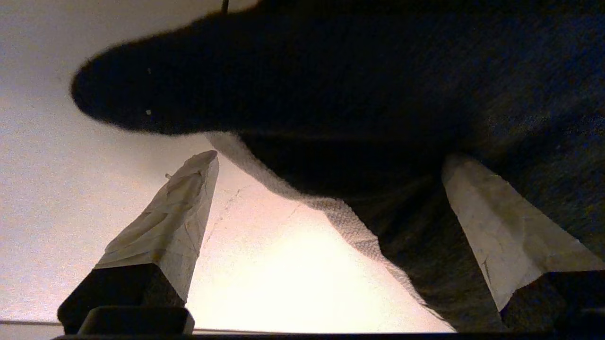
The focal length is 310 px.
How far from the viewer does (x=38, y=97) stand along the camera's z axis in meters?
0.13

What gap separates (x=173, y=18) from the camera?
0.13 m

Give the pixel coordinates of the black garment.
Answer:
[354, 85]

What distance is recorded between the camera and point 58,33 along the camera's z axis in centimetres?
12.1

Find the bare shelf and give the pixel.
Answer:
(283, 284)

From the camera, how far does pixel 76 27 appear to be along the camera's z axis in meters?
0.12

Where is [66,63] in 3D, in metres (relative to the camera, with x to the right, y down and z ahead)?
(-0.100, -0.047, 0.127)

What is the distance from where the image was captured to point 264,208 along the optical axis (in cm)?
17.9

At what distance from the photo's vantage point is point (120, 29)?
5.06 inches

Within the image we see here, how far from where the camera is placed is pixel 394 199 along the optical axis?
0.15m

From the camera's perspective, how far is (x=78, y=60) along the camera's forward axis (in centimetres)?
12.8
